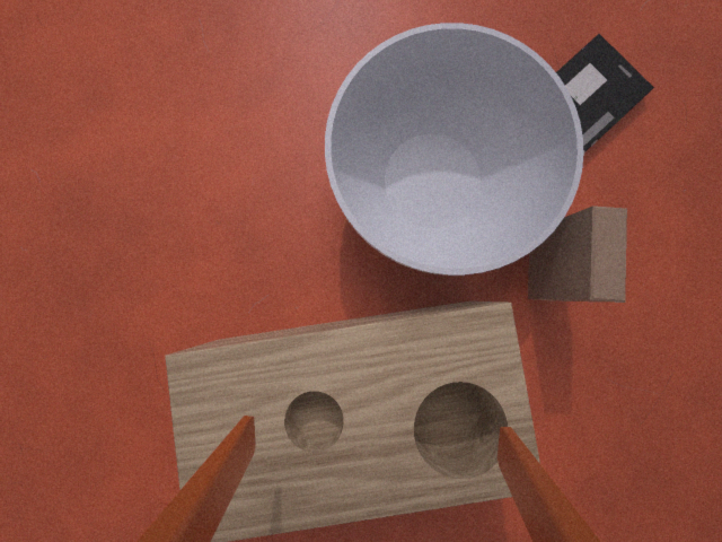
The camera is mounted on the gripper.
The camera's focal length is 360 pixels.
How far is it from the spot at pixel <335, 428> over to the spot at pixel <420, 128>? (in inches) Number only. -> 5.7
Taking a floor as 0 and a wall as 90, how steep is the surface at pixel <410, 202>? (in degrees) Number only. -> 0
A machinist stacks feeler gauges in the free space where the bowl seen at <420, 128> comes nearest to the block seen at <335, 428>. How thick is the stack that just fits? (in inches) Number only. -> 0.5
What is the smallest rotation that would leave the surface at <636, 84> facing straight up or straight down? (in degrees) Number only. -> 0
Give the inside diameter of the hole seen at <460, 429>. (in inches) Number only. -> 1.3
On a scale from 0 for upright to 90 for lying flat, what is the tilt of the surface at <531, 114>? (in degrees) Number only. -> 22
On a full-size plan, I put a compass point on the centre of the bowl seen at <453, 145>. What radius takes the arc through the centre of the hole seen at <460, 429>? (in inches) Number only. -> 4.2
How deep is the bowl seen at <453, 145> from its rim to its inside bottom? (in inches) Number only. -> 1.7
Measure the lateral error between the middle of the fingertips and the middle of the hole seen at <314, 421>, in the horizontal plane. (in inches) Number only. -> 0.8
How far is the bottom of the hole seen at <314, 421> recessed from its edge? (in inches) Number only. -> 0.5
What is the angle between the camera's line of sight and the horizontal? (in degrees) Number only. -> 86
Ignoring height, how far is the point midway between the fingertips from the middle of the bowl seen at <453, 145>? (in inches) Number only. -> 4.0
